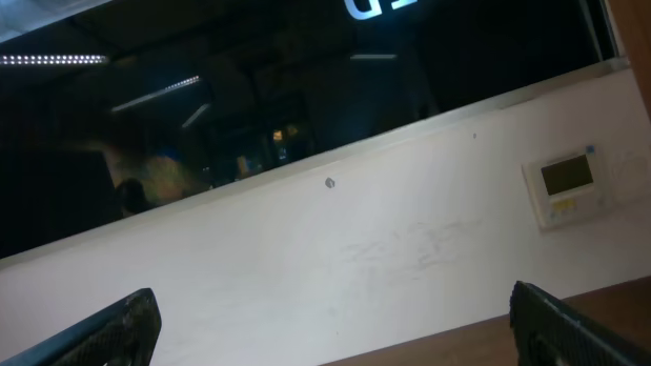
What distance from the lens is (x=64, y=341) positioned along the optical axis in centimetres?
6.4

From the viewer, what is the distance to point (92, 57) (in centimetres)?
66.8

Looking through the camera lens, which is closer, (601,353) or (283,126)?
(601,353)

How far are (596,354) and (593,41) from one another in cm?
73.7

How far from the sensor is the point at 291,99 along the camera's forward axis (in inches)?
25.35

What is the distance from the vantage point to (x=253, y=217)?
0.651 m

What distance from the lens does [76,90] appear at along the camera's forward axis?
676 millimetres

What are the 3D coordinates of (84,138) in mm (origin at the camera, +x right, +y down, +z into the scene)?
(-488, -91, 680)

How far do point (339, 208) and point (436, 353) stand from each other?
0.981ft

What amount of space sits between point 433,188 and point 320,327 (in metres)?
0.339

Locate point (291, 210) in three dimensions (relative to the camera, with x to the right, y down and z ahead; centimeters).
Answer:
(-6.3, 5.3, 64.5)

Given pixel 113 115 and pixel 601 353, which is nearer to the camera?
pixel 601 353

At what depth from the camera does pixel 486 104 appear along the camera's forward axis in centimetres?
61.1

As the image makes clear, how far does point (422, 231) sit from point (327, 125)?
0.865ft

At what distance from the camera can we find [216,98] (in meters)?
0.655

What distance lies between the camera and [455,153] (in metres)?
0.619

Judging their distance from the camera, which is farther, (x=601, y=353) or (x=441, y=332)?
(x=441, y=332)

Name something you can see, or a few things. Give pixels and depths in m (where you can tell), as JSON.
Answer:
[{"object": "wall panel", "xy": [565, 188], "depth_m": 0.604}, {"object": "dark window", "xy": [251, 88]}]
